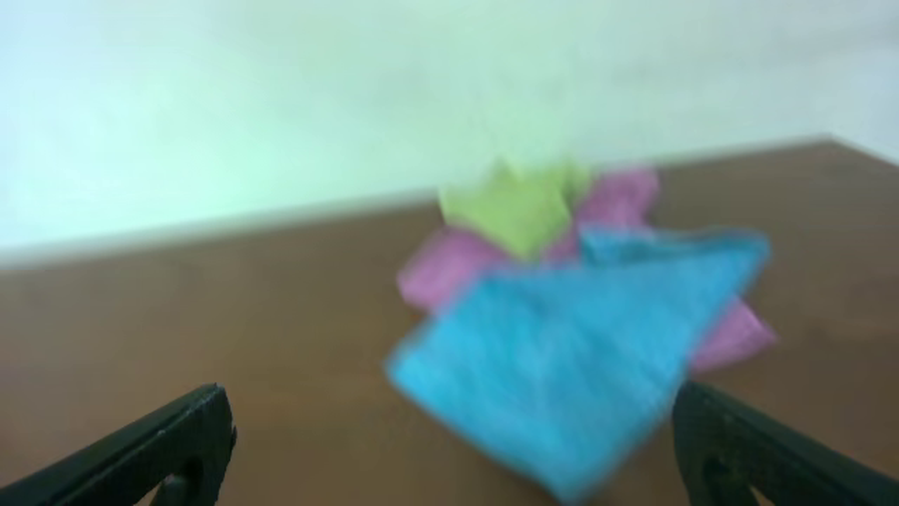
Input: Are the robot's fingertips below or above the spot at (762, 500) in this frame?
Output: Above.
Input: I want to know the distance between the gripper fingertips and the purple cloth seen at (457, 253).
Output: 38.7 centimetres.
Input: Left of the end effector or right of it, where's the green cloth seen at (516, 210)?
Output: Right.
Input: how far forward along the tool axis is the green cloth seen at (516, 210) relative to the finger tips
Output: 37.8 centimetres.
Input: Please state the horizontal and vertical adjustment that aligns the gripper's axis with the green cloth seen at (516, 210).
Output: Right by 7.1 centimetres and down by 8.7 centimetres.
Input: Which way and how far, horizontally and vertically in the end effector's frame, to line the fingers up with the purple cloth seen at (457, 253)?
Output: Right by 1.0 centimetres and down by 13.1 centimetres.
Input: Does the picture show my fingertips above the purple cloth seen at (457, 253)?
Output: No.
